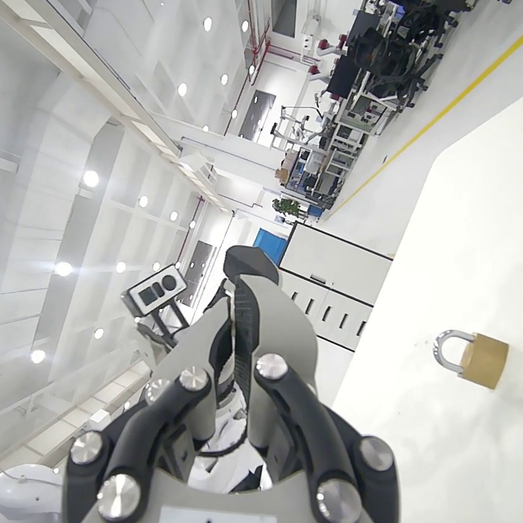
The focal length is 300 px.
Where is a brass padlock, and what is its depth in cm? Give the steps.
Pixel: (483, 360)
Opposite edges: (460, 376), (477, 333)
Size in pixels = sqrt((477 - 460)^2 + (376 - 333)^2) = 46 px
Physical size ≈ 4.2 cm
Depth = focal length * physical size / size in pixels = 300 * 4.2 / 46 = 27.4 cm
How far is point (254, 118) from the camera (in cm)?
626.6
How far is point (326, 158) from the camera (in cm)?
545.7
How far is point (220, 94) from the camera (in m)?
5.658
